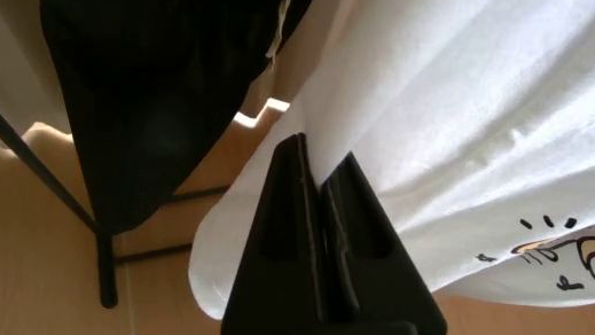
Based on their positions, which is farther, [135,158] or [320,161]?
[135,158]

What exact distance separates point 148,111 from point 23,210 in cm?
102.2

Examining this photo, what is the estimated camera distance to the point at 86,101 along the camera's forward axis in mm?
303

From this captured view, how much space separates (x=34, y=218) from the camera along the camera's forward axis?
108.7 cm

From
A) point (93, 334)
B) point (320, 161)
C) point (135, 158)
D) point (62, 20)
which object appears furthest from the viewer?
point (93, 334)

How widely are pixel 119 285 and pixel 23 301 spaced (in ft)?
0.825

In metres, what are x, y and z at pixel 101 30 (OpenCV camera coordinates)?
(-0.140, -0.098, 0.258)

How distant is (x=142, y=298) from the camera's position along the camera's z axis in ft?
3.443

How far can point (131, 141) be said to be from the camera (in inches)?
14.65

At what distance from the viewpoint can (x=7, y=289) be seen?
0.996m

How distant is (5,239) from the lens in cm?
104.9

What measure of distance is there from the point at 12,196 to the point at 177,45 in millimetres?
1114

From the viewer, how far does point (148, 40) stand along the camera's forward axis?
0.955ft

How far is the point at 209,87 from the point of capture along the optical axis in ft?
1.332

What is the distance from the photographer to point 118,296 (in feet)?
3.408

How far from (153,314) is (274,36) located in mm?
897

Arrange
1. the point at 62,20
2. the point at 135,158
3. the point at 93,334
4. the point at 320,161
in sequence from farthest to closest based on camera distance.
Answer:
the point at 93,334 → the point at 135,158 → the point at 62,20 → the point at 320,161

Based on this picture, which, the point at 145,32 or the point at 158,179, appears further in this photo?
the point at 158,179

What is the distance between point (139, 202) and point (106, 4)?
284 millimetres

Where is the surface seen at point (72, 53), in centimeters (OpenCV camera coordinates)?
(-16.1, -8.2, 25.9)

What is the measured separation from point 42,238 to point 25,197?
14.6 centimetres

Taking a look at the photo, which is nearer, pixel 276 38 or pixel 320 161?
pixel 320 161

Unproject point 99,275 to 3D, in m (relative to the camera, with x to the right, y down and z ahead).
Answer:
(-0.570, 0.311, 1.047)
